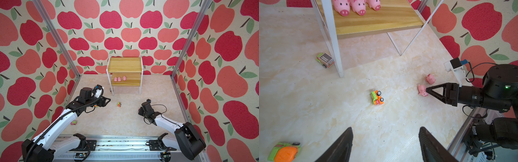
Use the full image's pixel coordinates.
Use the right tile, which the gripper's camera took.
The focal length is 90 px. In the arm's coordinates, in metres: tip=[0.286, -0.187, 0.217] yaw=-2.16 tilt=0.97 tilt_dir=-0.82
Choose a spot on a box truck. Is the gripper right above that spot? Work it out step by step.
Box truck: at (324, 59)
Spot straight below the gripper: (363, 129)
Error right in the image ≈ -0.138 m
Error up in the image ≈ 0.178 m
Image right, in the arm's axes = (cos(yaw), sin(yaw)) = (cos(-2.16), sin(-2.16)) = (-0.556, -0.831)
Image up, in the arm's axes = (-sin(yaw), cos(yaw)) = (0.831, -0.556)
Move = error right × image right + error up × image up = -0.138 × (-0.556, -0.831) + 0.178 × (0.831, -0.556) = (0.225, 0.016) m
Target = tip + move = (0.286, -0.187) + (0.225, 0.016) = (0.511, -0.171) m
Length of the move = √(0.225² + 0.016²) = 0.226 m
Lined up (within 0.02 m)? 0.226 ≥ 0.02, so no
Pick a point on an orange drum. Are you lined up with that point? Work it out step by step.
Orange drum: at (284, 152)
Spot straight below the gripper: (363, 129)
Error right in the image ≈ -0.153 m
Error up in the image ≈ -0.035 m
Image right, in the arm's axes = (cos(yaw), sin(yaw)) = (cos(-2.16), sin(-2.16)) = (-0.556, -0.831)
Image up, in the arm's axes = (-sin(yaw), cos(yaw)) = (0.831, -0.556)
Move = error right × image right + error up × image up = -0.153 × (-0.556, -0.831) + (-0.035) × (0.831, -0.556) = (0.056, 0.147) m
Target = tip + move = (0.286, -0.187) + (0.056, 0.147) = (0.342, -0.040) m
Length of the move = √(0.056² + 0.147²) = 0.157 m
Lined up (within 0.02 m)? 0.157 ≥ 0.02, so no
